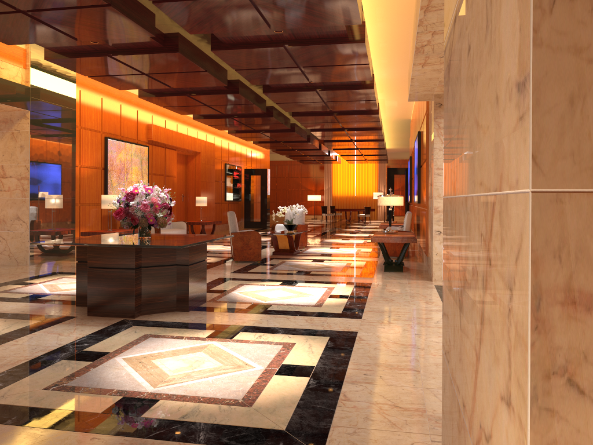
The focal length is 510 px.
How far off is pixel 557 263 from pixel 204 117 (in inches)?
517

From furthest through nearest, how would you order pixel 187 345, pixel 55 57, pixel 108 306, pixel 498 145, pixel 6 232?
pixel 6 232, pixel 55 57, pixel 108 306, pixel 187 345, pixel 498 145

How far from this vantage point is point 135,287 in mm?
5095

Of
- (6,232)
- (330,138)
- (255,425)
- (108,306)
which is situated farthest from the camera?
(330,138)

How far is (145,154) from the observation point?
13281 mm

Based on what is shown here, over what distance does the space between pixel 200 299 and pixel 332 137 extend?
39.0 ft

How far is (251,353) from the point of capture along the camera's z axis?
13.0 feet

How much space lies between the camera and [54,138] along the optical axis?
31.9 feet

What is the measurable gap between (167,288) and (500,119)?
4.88 meters

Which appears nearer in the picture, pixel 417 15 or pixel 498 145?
pixel 498 145

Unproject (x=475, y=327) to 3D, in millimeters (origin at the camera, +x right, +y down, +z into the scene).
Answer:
(415, 289, 1188)

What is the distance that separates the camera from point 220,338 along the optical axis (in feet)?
14.3

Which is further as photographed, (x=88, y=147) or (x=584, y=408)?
(x=88, y=147)

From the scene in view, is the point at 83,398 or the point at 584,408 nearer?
the point at 584,408

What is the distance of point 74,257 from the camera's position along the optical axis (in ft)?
34.1

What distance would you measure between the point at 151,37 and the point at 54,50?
1.70 meters

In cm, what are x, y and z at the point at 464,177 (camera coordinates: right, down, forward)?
(46, -7, 139)

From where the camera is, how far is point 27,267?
8.85 meters

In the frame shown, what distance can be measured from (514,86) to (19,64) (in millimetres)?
9875

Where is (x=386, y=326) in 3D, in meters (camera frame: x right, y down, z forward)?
(0.85, 1.17, 4.82)

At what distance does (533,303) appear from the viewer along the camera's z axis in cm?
72

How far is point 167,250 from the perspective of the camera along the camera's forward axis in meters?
5.36

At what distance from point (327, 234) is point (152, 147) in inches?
274
